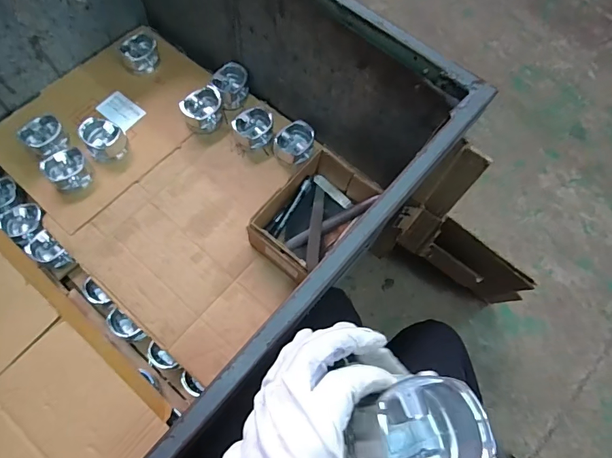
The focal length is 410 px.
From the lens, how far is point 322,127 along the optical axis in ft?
2.546

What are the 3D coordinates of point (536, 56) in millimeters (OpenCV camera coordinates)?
(773, -583, 1462)

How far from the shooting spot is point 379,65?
57.6cm

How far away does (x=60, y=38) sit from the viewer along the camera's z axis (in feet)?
2.612

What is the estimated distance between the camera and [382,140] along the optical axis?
0.672 metres

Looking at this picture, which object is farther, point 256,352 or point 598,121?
point 598,121

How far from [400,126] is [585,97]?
1.125 metres

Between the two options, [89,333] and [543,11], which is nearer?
[89,333]

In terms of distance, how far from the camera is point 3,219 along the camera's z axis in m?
0.731

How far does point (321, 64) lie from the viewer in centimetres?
65.9

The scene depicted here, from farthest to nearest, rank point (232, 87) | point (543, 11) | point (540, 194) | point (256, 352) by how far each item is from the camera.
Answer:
point (543, 11), point (540, 194), point (232, 87), point (256, 352)

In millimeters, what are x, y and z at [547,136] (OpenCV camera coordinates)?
(752, -286, 1347)

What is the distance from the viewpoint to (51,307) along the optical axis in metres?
0.663

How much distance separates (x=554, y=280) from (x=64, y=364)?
117.7 centimetres

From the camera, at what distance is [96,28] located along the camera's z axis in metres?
0.842

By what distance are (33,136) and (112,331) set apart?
1.335 ft

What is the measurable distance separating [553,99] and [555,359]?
833 mm

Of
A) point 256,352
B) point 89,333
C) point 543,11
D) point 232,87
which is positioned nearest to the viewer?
point 256,352

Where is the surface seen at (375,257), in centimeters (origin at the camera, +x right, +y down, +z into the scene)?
(18.9, 8.0, 114.3)

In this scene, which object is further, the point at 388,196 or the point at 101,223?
the point at 101,223

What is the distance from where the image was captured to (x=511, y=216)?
1241 mm

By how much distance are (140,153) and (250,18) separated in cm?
32.3

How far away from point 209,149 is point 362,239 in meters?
0.484
